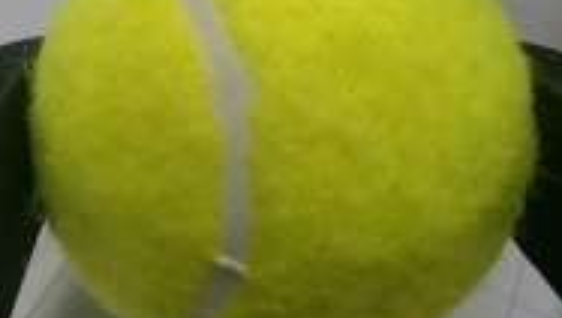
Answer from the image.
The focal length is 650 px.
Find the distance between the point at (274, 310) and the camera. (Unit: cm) 7.9 cm.
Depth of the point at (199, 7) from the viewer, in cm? 7.5 cm.
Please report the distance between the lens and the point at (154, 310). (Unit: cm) 8.3 cm.
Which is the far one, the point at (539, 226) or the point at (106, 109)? The point at (539, 226).
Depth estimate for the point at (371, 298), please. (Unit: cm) 7.9 cm.
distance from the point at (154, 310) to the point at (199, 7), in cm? 3.8 cm.
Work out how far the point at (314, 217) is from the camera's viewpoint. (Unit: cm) 7.5 cm.
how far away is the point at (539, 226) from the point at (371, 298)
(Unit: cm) 3.5 cm.
